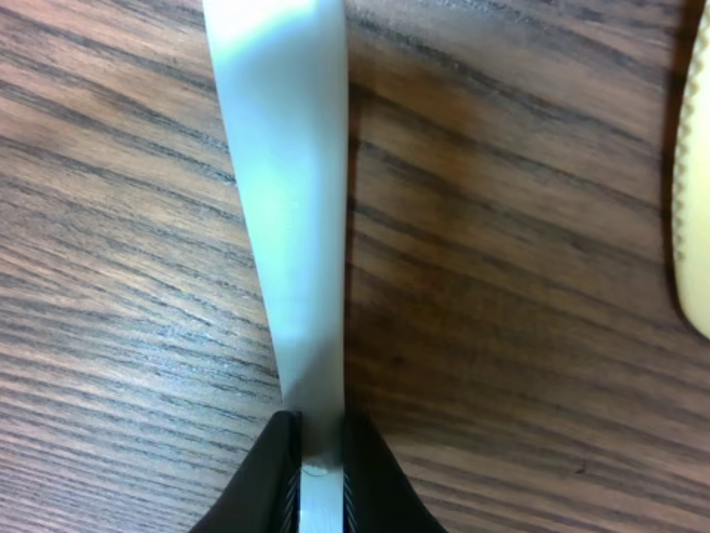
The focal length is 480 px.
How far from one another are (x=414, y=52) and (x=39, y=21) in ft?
0.209

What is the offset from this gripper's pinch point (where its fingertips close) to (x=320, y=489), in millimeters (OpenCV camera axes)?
(1, 14, 8)

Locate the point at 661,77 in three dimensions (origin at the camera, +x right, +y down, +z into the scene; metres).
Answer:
(0.048, -0.029, 0.078)

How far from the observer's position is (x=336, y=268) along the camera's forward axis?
0.290 ft

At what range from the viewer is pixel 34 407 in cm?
10.2

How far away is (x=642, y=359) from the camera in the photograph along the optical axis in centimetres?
9.4

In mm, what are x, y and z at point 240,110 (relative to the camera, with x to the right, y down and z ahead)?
(-20, -27, 81)

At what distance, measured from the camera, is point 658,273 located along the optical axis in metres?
0.088

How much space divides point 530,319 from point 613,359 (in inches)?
0.70

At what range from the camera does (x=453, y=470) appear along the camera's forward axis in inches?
4.07

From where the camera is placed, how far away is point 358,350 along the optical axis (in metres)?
0.095

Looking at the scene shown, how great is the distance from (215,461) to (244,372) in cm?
2.5

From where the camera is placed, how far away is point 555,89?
7.9cm

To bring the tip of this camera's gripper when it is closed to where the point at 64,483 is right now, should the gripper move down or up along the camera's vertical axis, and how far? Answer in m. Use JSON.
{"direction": "down", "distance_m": 0.018}

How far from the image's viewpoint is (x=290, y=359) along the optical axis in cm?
9.5

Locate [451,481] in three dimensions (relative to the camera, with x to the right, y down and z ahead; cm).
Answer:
(2.0, 4.6, 10.4)

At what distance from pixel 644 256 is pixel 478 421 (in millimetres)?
43

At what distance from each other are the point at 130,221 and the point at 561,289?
81 mm

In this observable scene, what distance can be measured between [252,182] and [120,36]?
3.3cm

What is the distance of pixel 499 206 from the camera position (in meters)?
0.085

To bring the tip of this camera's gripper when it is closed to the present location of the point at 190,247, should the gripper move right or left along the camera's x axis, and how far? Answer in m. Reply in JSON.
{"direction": "left", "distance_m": 0.023}

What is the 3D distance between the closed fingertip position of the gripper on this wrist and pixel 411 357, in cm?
2.5
